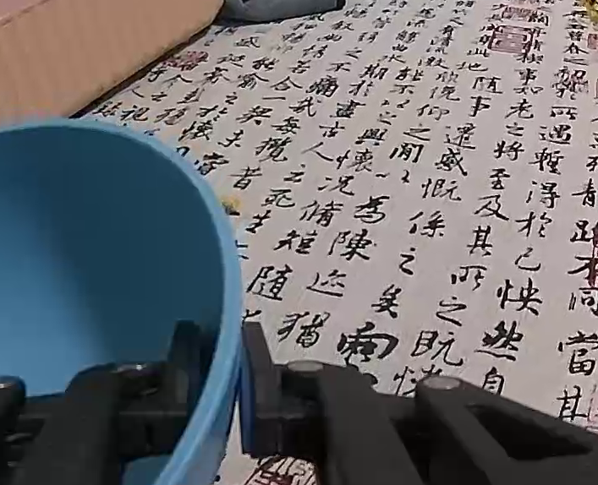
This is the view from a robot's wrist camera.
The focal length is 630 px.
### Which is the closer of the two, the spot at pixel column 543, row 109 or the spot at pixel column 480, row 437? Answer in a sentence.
The closer one is the spot at pixel column 480, row 437.

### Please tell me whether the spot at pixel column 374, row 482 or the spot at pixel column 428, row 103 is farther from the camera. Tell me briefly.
Probably the spot at pixel column 428, row 103.

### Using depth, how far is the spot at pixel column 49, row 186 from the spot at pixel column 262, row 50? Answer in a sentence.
That's roughly 15.4 in.

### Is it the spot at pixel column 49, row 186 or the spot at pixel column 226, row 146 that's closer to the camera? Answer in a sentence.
The closer one is the spot at pixel column 49, row 186.

